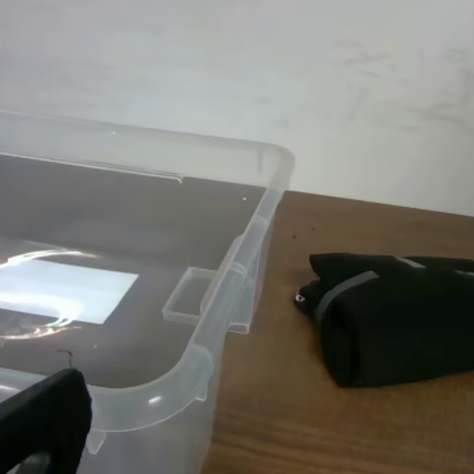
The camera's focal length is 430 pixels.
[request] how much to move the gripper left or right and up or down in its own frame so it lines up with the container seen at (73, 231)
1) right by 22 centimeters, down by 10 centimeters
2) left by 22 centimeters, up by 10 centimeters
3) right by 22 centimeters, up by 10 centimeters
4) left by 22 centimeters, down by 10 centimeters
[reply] 4
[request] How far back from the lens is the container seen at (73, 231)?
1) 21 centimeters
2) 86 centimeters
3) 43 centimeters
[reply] 3
